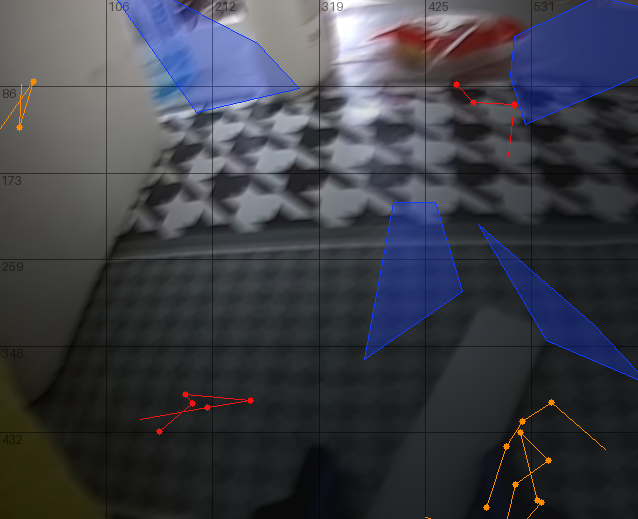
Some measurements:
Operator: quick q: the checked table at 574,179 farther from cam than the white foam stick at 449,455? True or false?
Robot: True.
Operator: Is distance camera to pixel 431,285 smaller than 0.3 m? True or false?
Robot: True.
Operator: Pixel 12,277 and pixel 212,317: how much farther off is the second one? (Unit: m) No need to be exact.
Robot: 0.03 m.
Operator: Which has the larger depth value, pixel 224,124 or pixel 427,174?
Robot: Pixel 224,124.
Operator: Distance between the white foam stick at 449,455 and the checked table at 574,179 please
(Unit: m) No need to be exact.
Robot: 0.13 m.
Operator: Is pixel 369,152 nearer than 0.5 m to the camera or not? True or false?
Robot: True.
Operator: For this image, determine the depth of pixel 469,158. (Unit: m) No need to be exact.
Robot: 0.21 m.
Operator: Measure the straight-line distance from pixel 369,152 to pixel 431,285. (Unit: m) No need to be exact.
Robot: 0.09 m.
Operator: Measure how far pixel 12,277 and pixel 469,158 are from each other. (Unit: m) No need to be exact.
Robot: 0.19 m.
